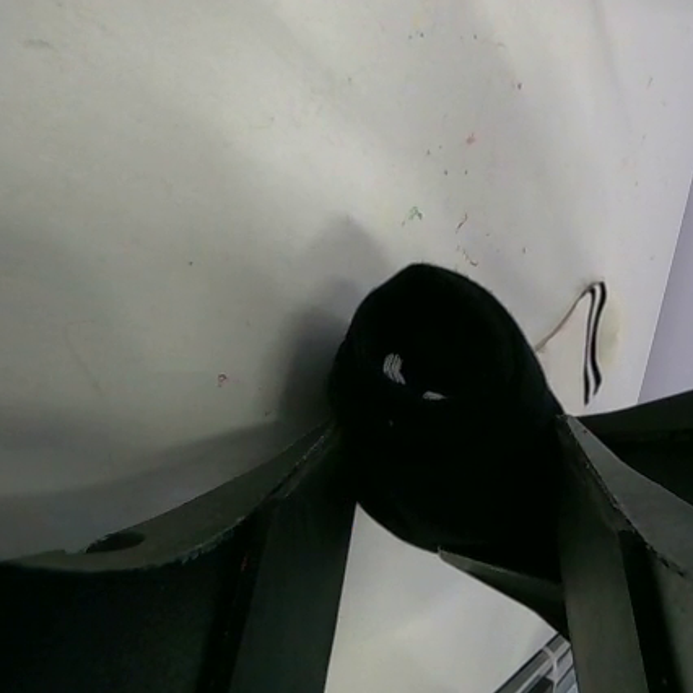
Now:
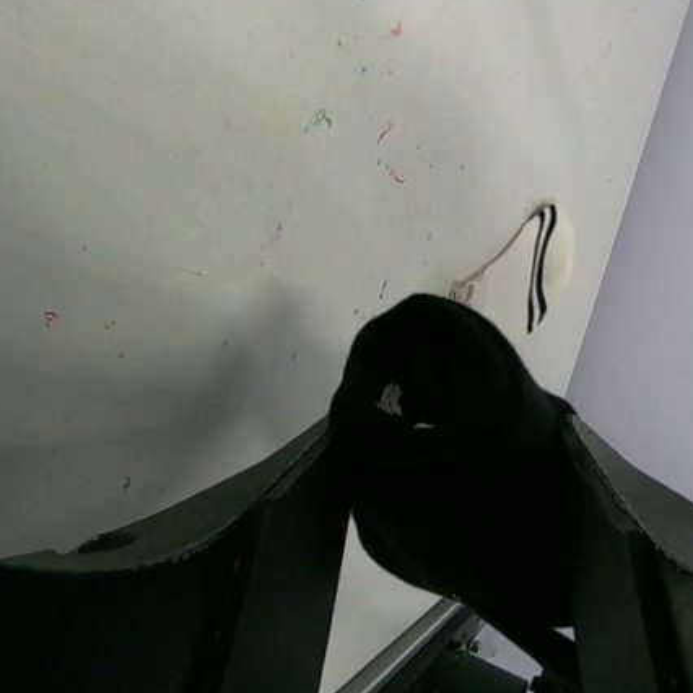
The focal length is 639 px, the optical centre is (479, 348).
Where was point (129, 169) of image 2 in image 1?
[280, 259]
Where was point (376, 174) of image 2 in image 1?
[455, 258]
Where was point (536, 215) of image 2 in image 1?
[587, 292]
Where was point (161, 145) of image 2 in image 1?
[303, 239]
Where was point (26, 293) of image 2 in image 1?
[209, 358]
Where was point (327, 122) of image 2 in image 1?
[419, 216]
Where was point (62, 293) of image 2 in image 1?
[231, 358]
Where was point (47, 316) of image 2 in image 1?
[220, 377]
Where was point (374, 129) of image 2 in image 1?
[454, 220]
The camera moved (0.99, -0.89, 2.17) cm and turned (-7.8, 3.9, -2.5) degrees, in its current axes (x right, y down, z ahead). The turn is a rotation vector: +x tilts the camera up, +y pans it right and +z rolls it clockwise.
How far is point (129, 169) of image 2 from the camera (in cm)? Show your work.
In image 1: (280, 259)
Lens distortion: small
Without the rotation = (280, 259) rotated by (7.8, -3.9, 2.5) degrees = (231, 154)
Disparity in x = 231 − 129 = 102 px
Pixels from centre = 231 − 479 = -248 px
Depth = (focal length × move right − pixels from centre × move ahead) ÷ disparity = (639 × 0.99 − (-248) × 2.17) ÷ 102 = (632.61 − (-538.16)) ÷ 102 = 1170.77 ÷ 102 = 11.5 cm
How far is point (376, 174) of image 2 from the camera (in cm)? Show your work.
In image 1: (455, 258)
Lens distortion: small
Without the rotation = (455, 258) rotated by (7.8, -3.9, 2.5) degrees = (416, 164)
Disparity in x = 416 − 376 = 40 px
Pixels from centre = 416 − 479 = -63 px
Depth = (focal length × move right − pixels from centre × move ahead) ÷ disparity = (639 × 0.99 − (-63) × 2.17) ÷ 40 = (632.61 − (-136.71)) ÷ 40 = 769.32 ÷ 40 = 19.2 cm
